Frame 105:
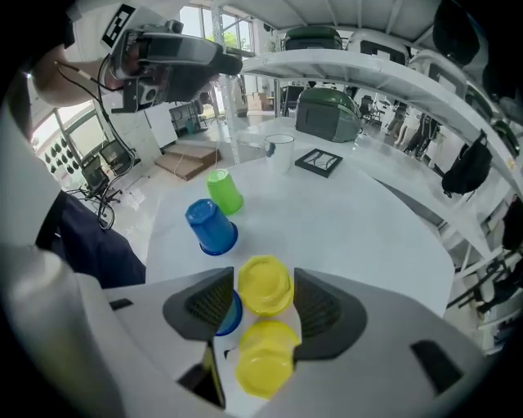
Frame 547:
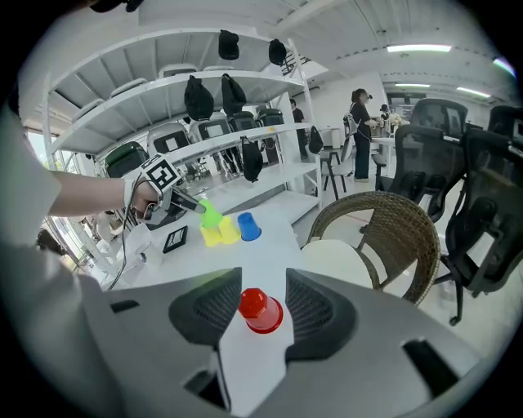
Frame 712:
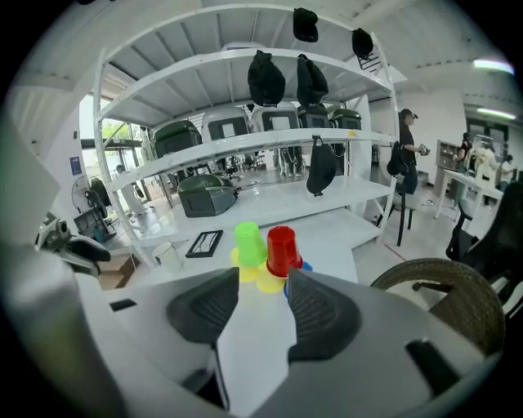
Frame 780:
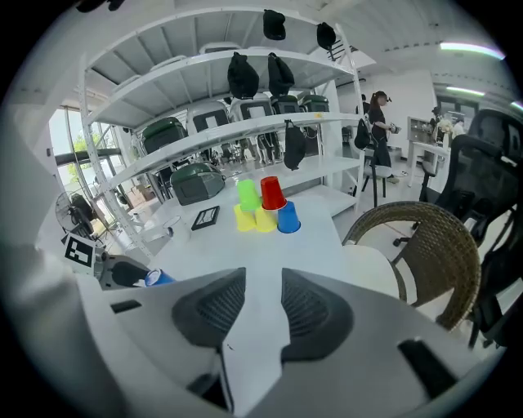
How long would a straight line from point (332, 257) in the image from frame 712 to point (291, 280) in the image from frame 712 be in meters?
about 0.275 m
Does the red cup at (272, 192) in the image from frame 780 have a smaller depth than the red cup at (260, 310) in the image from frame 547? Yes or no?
no
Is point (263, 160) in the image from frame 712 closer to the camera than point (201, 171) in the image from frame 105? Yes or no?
no
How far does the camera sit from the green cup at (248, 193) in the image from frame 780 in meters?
about 0.345 m
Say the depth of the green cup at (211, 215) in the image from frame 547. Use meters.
about 0.369 m
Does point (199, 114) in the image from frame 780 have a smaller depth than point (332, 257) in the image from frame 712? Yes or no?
no
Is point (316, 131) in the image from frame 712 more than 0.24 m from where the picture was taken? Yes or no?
yes
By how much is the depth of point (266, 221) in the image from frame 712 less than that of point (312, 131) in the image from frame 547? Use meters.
0.410 m
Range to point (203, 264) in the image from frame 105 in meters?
about 0.185 m
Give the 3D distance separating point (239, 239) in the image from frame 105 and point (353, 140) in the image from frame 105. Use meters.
about 0.776 m
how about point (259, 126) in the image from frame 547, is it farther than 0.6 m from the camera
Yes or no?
yes
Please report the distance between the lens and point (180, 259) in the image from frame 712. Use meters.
about 0.360 m
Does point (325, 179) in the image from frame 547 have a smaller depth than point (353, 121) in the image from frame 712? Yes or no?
no
